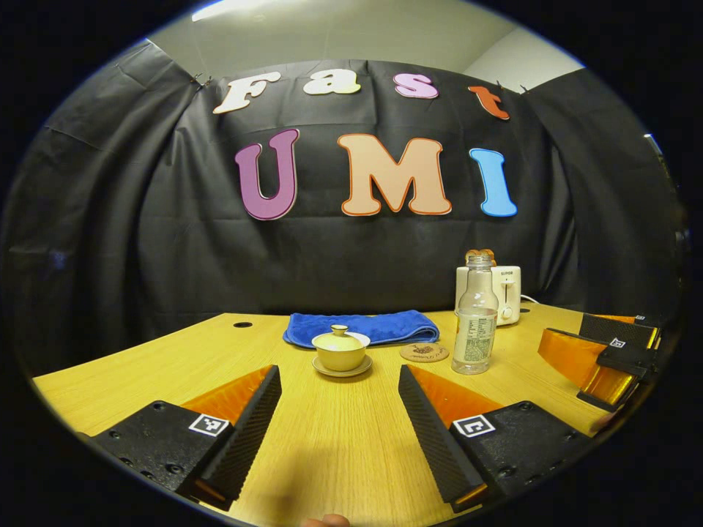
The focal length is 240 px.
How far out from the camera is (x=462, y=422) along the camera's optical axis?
0.209ft

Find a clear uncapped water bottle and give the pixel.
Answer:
(475,323)

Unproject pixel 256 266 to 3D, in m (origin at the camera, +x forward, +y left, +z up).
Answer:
(0.668, 0.287, -0.010)

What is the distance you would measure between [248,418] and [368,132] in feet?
2.76

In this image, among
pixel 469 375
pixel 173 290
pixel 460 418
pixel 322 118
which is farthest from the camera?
pixel 322 118

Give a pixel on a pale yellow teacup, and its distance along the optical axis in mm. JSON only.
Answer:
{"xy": [341, 356], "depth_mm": 285}

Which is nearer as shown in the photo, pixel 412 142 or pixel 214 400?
pixel 214 400

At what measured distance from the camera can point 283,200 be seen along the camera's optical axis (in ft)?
2.16

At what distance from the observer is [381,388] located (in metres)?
0.26

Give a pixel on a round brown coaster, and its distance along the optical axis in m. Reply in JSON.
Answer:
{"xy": [423, 353], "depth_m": 0.365}

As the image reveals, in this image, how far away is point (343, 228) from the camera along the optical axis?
0.67 m

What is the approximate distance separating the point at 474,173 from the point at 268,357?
0.86m

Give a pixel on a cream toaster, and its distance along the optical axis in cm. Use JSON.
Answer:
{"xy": [501, 293], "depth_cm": 45.5}

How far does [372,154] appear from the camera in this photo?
66.7 centimetres

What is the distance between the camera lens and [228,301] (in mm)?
662

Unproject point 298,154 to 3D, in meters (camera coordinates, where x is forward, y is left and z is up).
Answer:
(0.662, 0.166, 0.400)

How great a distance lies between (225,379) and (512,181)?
3.430ft

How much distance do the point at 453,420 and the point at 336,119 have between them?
0.89 m

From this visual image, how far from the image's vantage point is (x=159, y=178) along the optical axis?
555mm

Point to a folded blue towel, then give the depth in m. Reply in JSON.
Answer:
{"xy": [362, 327], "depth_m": 0.465}

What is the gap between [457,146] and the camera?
2.262ft

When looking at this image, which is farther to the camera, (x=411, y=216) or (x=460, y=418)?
(x=411, y=216)

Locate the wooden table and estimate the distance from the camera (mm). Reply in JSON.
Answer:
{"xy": [326, 446], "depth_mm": 146}
